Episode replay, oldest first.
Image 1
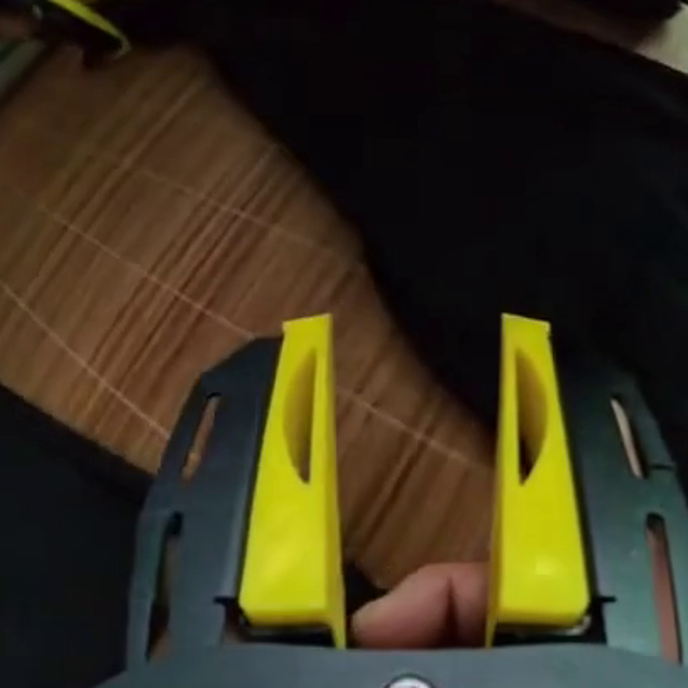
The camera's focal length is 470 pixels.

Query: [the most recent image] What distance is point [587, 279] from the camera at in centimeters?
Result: approx. 21.1 centimetres
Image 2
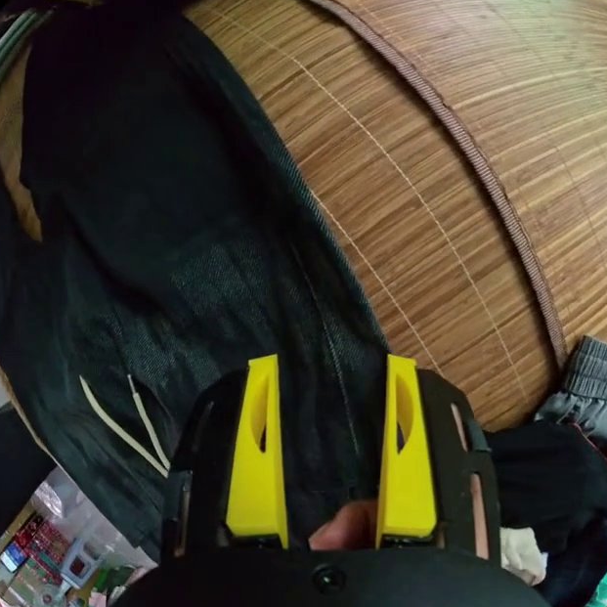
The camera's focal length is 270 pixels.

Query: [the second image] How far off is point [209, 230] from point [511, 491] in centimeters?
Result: approx. 34.3 centimetres
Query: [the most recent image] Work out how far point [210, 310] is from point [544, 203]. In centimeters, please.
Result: approx. 29.5 centimetres
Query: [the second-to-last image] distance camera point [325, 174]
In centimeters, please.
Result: approx. 27.8 centimetres
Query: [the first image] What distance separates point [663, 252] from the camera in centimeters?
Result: approx. 20.5 centimetres
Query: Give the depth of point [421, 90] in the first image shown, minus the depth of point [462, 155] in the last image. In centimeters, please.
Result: 9.6 centimetres
